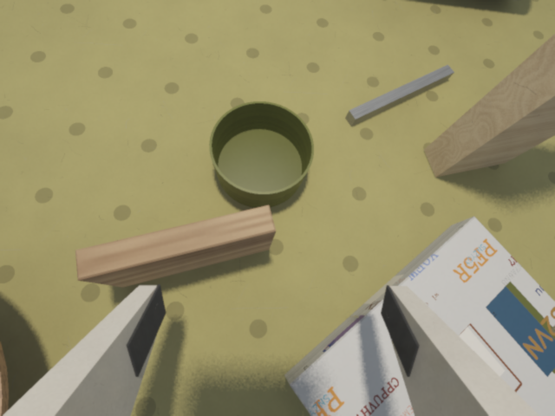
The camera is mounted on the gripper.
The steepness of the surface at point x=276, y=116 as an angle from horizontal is 87°.
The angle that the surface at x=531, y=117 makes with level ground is 89°.
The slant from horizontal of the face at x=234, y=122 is 87°.
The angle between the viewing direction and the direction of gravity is 19°.
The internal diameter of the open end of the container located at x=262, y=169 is 5.9 cm.
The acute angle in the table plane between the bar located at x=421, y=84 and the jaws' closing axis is 30°.
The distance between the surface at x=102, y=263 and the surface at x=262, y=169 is 10.9 cm.
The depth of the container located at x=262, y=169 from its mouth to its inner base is 2.7 cm.
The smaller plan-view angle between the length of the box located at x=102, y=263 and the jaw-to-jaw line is 16°.
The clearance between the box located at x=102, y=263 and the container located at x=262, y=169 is 1.3 cm.
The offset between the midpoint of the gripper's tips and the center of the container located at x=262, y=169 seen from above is 8.7 cm.
